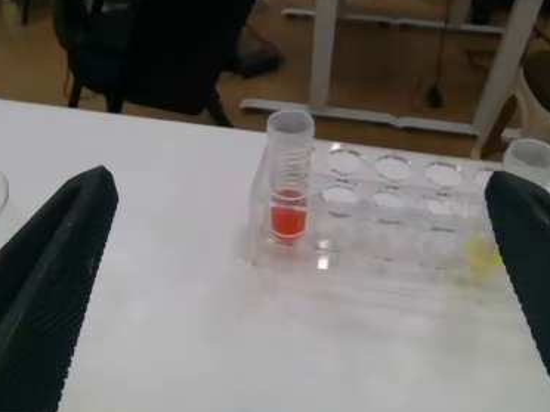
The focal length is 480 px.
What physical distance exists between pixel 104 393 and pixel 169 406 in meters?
0.04

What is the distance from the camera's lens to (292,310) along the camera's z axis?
13.85 inches

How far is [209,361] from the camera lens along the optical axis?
32.2 cm

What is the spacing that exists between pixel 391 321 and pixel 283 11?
2.50 metres

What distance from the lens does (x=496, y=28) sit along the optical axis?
2.43 metres

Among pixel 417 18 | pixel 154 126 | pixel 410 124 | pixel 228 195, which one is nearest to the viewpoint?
pixel 228 195

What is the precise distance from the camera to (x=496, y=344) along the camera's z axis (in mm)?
333

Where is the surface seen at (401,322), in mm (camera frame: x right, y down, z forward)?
(90, 84, 345)

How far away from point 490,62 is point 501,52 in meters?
0.74

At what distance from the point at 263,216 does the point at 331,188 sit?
5.4 centimetres

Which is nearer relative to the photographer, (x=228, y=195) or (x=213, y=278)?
(x=213, y=278)

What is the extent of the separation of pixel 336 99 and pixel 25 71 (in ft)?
4.44

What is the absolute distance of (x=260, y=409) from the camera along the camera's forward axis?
29.8 centimetres

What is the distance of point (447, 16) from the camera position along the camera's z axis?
2.50m

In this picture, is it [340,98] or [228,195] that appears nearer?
[228,195]

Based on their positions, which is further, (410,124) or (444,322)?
(410,124)

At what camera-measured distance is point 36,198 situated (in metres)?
0.43

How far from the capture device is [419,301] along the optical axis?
0.36 metres

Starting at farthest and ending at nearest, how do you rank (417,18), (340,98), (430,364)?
(417,18) → (340,98) → (430,364)

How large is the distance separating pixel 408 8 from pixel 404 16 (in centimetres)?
14.5

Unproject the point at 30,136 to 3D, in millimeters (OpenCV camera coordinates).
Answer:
(-259, -73, 500)

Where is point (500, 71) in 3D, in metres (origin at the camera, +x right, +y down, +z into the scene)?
(0.727, -0.434, 1.555)

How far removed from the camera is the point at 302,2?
2698mm
